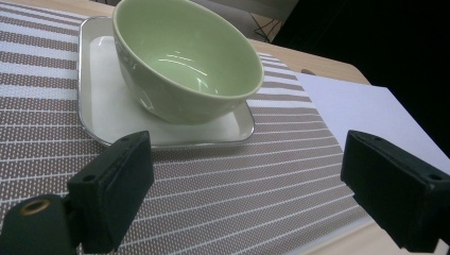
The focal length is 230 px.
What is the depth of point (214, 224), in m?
0.17
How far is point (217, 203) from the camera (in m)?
0.18
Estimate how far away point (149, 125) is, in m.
0.19
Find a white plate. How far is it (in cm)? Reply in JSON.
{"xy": [115, 117], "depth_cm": 18.4}
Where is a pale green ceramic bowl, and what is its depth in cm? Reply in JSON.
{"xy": [191, 66], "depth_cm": 24.0}
